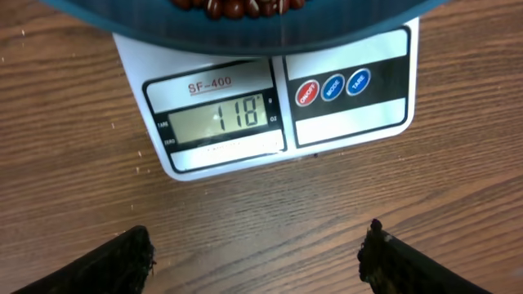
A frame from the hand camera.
Prompt: In this wrist-cam shot, is the scale near (x=351, y=122) right of the fingers?
Response: Yes

Prompt: In the gripper's own coordinates, how far up or down is the scale near (x=351, y=122) from its approach axis?
Response: 1.7 cm up

Prompt: Along the gripper's forward direction, how far do the fingertips have left to the scale near (x=351, y=122)?
Response: 7.6 cm

